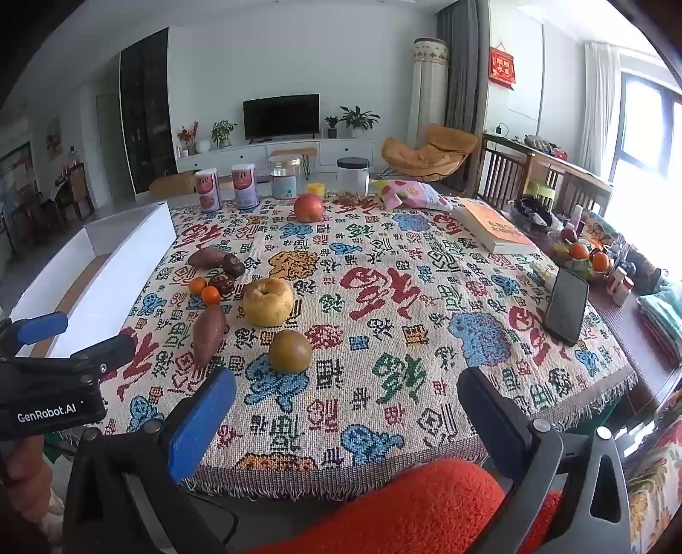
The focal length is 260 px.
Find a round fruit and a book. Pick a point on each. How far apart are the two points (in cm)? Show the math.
Round fruit: pixel (290, 354), depth ≈ 26.1 cm
Book: pixel (495, 233), depth ≈ 49.8 cm
Difference in the image plane ≈ 43.3 cm
Depth difference = 49.8 - 26.1 = 23.7 cm
Distance = √(difference in the image plane² + depth difference²) = √(43.3² + 23.7²) = 49.4 cm
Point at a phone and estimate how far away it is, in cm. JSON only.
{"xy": [564, 314], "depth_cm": 32.6}
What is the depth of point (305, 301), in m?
0.38
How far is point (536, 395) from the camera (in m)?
0.24
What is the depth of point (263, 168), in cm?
265.8
